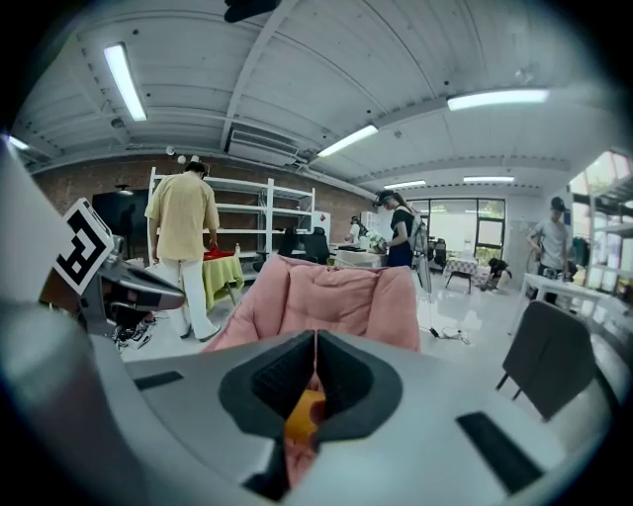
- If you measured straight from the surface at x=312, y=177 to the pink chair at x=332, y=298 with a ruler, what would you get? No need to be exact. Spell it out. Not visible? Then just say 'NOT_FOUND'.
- Three hundred fifty-nine centimetres.
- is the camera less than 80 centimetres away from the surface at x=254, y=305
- Yes.
